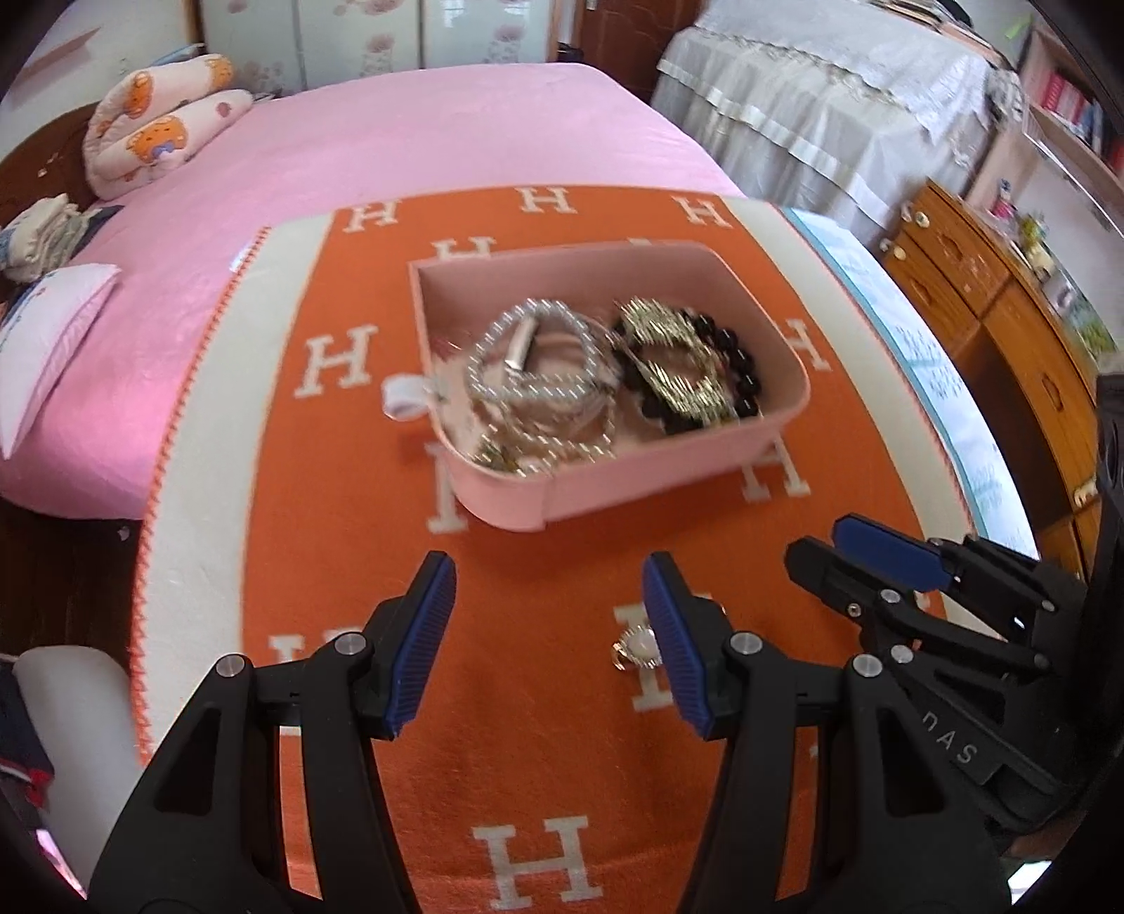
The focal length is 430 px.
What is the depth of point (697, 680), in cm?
6.9
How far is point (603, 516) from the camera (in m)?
0.187
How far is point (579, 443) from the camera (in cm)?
19.5
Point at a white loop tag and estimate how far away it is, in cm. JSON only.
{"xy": [404, 391], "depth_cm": 17.6}
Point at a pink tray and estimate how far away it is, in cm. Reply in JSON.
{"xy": [458, 297], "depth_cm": 21.5}
